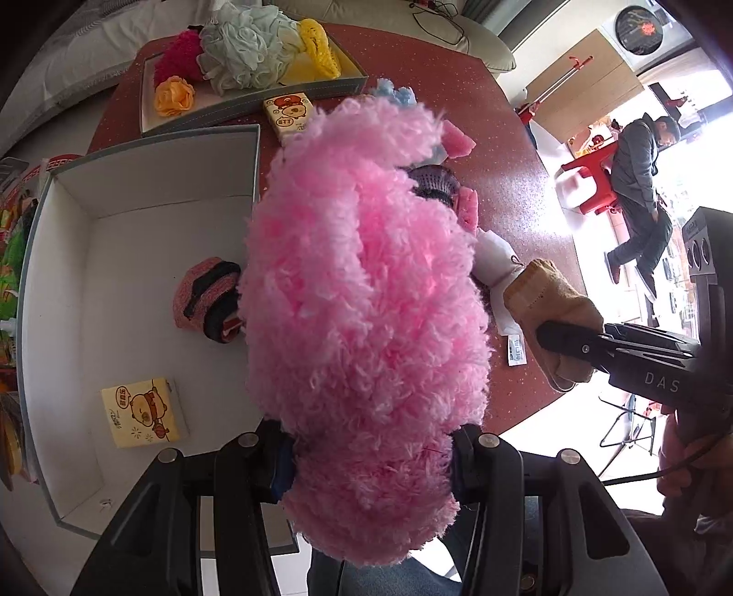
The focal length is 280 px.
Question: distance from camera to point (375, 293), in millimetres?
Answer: 62

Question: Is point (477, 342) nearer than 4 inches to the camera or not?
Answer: yes

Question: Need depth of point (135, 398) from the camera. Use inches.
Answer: 6.5

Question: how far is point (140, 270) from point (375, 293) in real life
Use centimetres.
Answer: 26.0

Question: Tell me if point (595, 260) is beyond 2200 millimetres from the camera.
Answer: no

